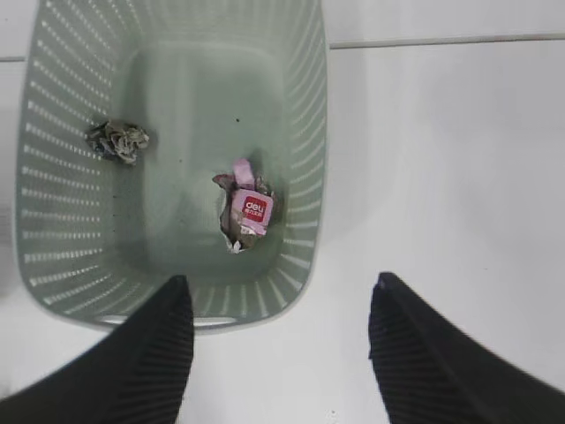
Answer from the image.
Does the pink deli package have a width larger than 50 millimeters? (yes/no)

No.

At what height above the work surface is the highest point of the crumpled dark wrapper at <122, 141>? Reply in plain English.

Its top is 35 millimeters up.

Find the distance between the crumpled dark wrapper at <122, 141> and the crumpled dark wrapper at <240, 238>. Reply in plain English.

I get 99 millimeters.

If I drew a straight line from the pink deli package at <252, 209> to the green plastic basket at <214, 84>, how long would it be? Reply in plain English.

Looks like 100 millimeters.

